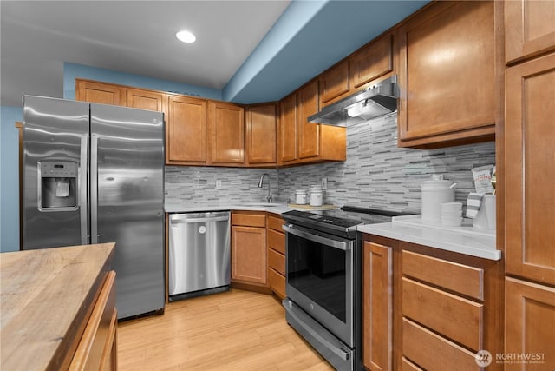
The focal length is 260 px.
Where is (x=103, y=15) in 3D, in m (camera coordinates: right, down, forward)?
(-1.35, -1.32, 2.01)

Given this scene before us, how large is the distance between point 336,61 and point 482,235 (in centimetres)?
166

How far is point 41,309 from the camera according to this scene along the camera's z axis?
0.49 metres

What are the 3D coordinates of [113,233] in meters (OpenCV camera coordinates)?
(-1.36, 0.40, 2.14)

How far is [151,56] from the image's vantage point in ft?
8.54

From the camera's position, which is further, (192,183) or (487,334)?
(192,183)

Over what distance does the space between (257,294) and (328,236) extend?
144 centimetres

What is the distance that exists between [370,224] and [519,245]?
2.29 feet

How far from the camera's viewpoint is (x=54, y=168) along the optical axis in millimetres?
1949

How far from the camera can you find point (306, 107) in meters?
2.65

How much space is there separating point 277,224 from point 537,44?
6.65 ft

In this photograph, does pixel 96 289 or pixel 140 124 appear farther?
pixel 140 124

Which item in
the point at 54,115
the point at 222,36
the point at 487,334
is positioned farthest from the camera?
the point at 222,36

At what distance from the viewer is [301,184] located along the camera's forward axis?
3221 millimetres

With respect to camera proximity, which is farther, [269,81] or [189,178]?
[189,178]

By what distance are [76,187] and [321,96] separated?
7.20 feet

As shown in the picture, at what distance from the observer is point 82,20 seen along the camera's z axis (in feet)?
6.80

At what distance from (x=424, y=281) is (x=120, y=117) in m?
2.44

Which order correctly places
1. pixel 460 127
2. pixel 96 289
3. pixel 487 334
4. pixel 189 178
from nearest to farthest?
pixel 96 289 → pixel 487 334 → pixel 460 127 → pixel 189 178

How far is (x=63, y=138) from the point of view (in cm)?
198

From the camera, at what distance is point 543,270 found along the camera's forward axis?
842 mm

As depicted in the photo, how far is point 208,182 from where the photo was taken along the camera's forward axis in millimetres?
3371

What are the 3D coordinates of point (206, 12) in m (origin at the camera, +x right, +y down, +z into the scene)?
(-0.55, -1.34, 2.00)
